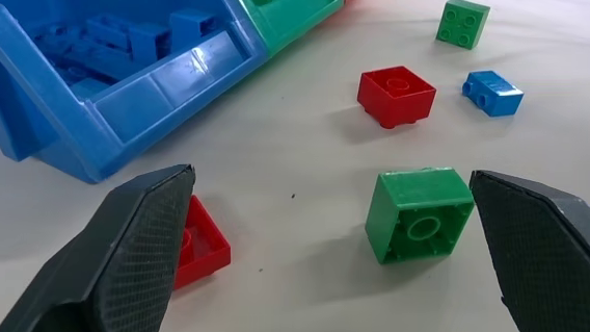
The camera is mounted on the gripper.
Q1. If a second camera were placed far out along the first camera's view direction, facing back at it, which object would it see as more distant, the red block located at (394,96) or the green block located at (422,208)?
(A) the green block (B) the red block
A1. A

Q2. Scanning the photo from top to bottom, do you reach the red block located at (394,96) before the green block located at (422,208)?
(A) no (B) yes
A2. B

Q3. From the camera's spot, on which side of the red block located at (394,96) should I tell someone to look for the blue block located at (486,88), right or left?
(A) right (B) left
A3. A

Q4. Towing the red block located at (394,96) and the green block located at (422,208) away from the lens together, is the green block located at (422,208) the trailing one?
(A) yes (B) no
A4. A

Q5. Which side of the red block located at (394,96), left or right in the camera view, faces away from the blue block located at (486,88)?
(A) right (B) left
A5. B

